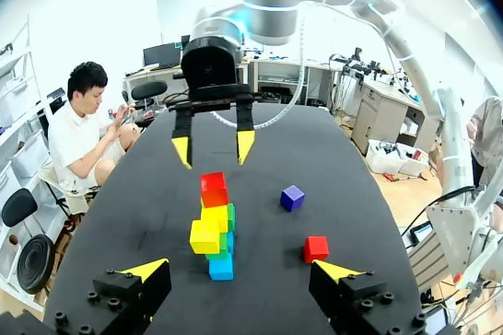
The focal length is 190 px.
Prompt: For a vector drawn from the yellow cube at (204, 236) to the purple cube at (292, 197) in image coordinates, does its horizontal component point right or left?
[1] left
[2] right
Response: [2]

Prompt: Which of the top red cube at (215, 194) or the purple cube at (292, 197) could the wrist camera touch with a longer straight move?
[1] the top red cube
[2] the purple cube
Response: [2]

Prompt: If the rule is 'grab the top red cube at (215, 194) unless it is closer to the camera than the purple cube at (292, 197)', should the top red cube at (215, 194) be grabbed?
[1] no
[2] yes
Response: [1]

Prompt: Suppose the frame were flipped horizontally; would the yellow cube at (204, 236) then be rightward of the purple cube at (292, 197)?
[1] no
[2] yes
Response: [2]

